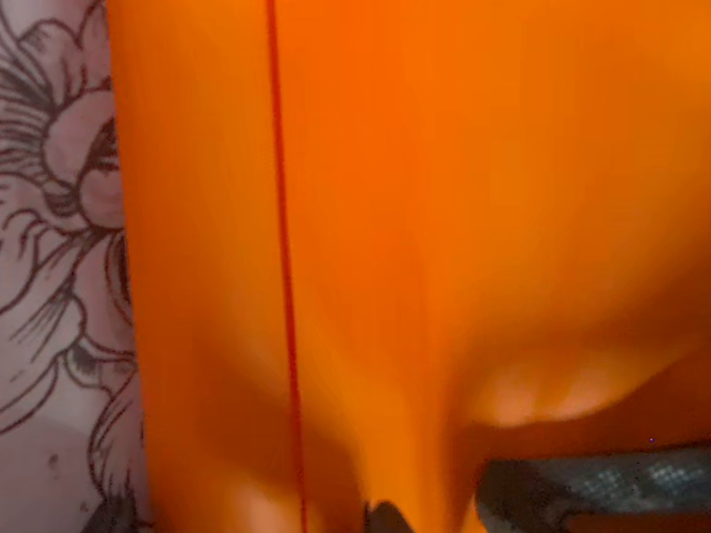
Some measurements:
Operator: What depth does the camera see the point at [704, 56] at? [inches] Use a full sentence.
Robot: The distance from the camera to the point at [704, 56] is 4.8 inches.
Operator: Estimate the distance between the camera and the point at [402, 2]. [inches] Use a full sentence.
Robot: The distance between the lens and the point at [402, 2] is 3.6 inches.
Operator: How far does the camera sit from the point at [116, 179]? [inches] Use a full sentence.
Robot: The point at [116, 179] is at a depth of 3.5 inches.
Operator: Would you say the point at [357, 454] sits under 2.1 inches away from the camera? Write 1 for yes and 0 for no.
Robot: 0
Operator: How far into the scene is the point at [20, 480], counting from the camera? [inches] Use a full sentence.
Robot: The range from the camera to the point at [20, 480] is 3.5 inches.
Operator: Is distance camera to the point at [393, 14] smaller than 6 inches? Write 1 for yes and 0 for no.
Robot: 1
Operator: Estimate how far from the lens the point at [225, 478] is. [inches] Use a full sentence.
Robot: By my estimate, the point at [225, 478] is 3.8 inches from the camera.
Operator: The point at [393, 14] and the point at [116, 179]: distance? [inches] Use a full sentence.
Robot: The point at [393, 14] and the point at [116, 179] sit about 1.9 inches from each other.
